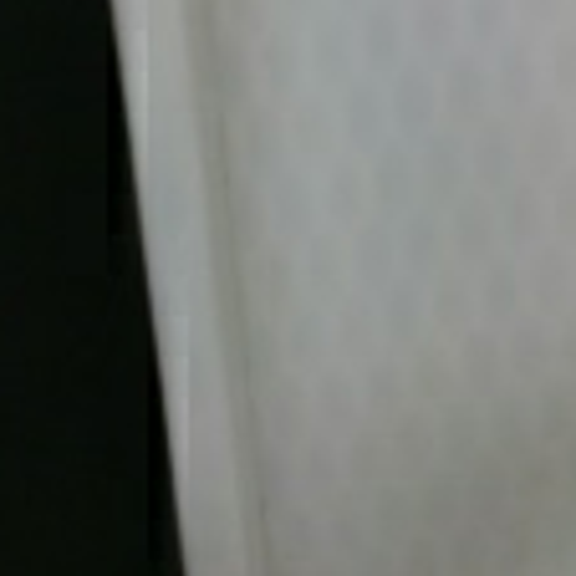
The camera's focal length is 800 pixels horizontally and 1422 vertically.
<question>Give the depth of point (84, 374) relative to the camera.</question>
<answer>About 4.8 in.</answer>
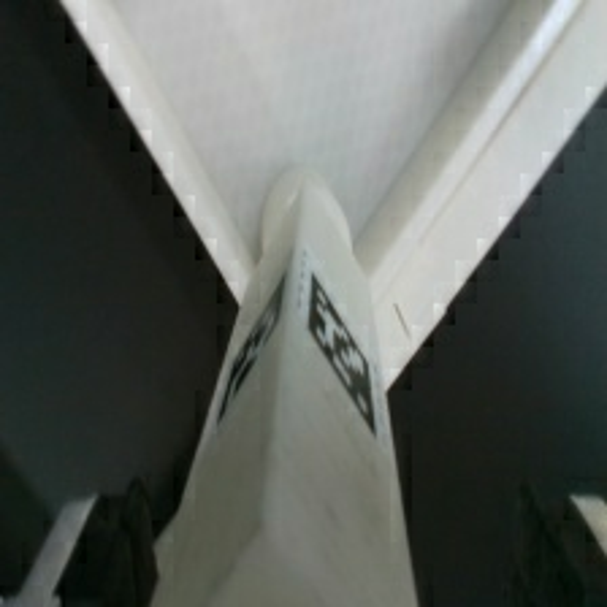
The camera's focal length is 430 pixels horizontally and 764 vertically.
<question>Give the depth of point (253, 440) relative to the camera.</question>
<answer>About 2.6 in.</answer>
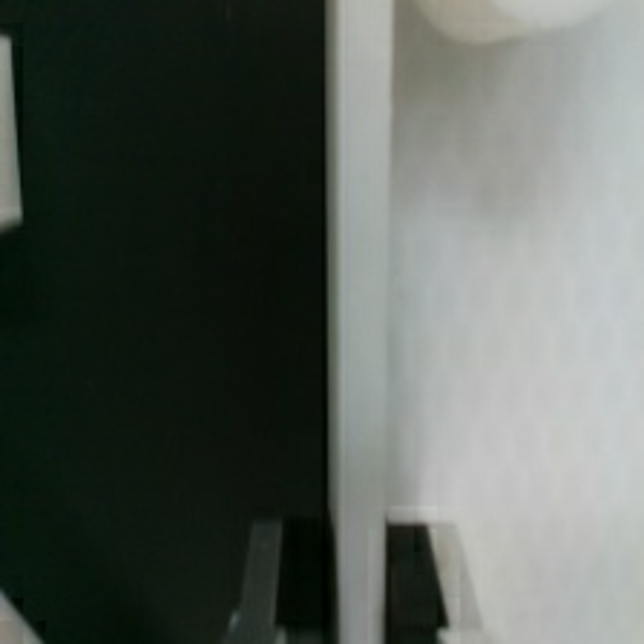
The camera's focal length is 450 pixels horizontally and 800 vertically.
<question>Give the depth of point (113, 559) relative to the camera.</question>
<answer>About 6.3 in.</answer>
